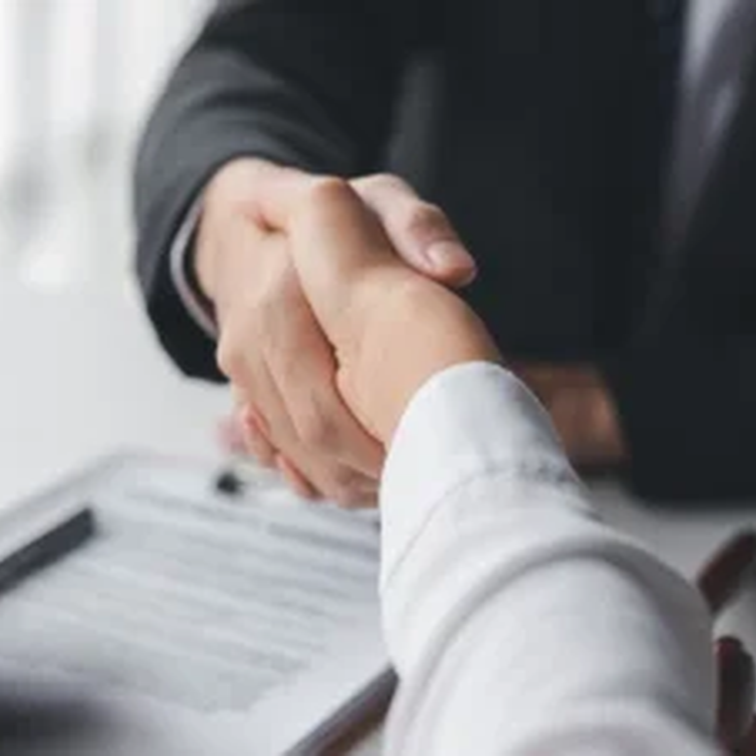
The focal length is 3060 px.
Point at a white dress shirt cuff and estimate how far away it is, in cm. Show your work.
Pixel: (463, 446)
Edge pixels: (383, 510), (533, 396)
Apparent size = sqrt((533 - 383)^2 + (510 - 396)^2) = 188 px
Real size: about 7.4 cm
Distance = focal length * real size / apparent size = 3060 * 7.4 / 188 = 120.4 cm
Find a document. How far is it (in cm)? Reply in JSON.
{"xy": [185, 600], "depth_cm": 150.9}
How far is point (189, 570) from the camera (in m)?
1.544
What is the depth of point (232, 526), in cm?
160.0
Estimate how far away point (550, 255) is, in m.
2.141
